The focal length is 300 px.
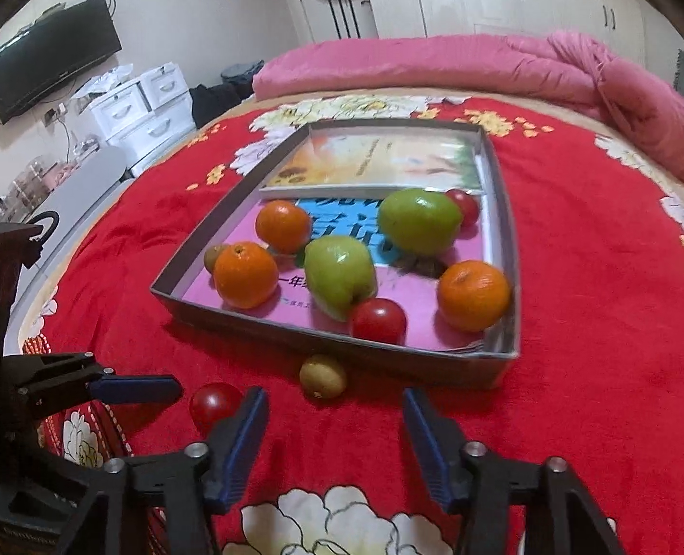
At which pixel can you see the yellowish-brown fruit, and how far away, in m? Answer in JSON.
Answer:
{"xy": [323, 376], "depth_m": 0.134}

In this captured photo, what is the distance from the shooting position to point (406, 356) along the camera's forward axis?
11.9 centimetres

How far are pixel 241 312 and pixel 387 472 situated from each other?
0.13 meters

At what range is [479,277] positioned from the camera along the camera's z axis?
131 millimetres

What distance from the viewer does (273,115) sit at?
18.70 inches

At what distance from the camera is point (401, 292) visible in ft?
0.57

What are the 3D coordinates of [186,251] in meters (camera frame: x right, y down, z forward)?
(-0.121, -0.023, 0.209)

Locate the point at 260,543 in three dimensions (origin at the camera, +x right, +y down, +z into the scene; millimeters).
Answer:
(-39, 125, 93)

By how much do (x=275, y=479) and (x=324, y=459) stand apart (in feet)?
0.09

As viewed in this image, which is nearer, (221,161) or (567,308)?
(567,308)

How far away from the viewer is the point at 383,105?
428mm

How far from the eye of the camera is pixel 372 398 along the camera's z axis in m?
0.14

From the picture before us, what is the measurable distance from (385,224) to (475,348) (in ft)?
0.31

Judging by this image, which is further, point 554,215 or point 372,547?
point 554,215

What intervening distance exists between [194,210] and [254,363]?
22.5cm

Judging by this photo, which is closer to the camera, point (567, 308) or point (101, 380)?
point (101, 380)

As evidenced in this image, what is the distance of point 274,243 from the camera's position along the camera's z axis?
0.652 ft

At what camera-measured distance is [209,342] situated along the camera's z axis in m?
0.18
